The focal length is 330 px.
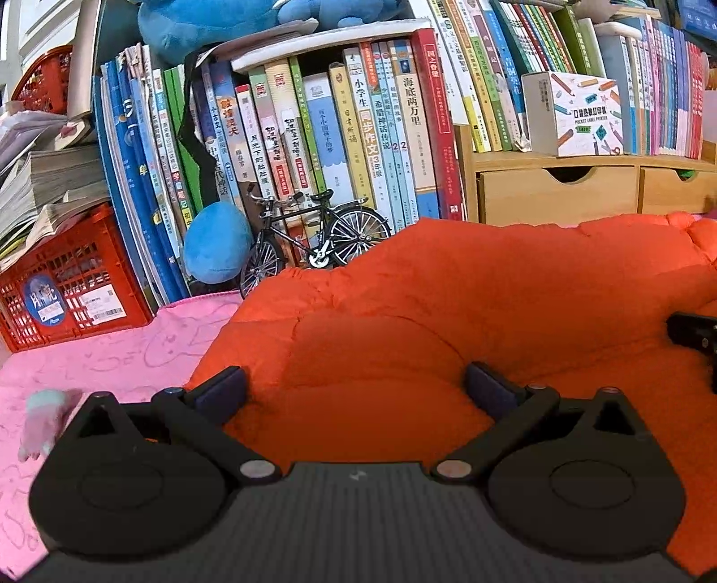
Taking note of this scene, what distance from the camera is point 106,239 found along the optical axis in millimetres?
271

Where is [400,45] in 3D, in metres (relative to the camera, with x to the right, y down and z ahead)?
(0.042, -0.243, 0.265)

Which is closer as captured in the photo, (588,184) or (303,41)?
(303,41)

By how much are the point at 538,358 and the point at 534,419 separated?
68 millimetres

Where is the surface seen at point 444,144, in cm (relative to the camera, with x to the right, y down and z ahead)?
(8.2, -13.8, 28.9)

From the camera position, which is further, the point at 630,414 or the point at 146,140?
the point at 146,140

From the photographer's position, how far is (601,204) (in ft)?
1.000

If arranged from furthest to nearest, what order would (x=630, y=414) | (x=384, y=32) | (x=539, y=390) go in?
(x=384, y=32) > (x=539, y=390) > (x=630, y=414)

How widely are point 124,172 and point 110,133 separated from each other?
0.151ft

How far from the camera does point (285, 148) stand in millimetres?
311

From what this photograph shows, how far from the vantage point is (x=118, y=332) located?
0.313 metres

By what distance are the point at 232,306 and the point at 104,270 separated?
162 millimetres

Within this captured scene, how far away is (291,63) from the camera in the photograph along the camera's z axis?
0.270 metres

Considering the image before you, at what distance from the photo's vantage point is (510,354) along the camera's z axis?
13.7cm

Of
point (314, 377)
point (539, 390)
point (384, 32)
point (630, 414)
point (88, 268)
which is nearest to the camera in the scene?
point (630, 414)

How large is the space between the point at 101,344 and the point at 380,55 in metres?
0.429

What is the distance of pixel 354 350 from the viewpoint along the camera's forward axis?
143mm

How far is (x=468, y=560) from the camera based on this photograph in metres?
0.037

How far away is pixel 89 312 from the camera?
310 millimetres

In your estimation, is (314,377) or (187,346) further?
(187,346)

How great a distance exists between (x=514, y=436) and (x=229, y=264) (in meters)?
0.272

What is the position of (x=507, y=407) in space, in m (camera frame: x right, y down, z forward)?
(0.049, 0.038, 0.097)

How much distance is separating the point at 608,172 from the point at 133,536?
45.0 cm
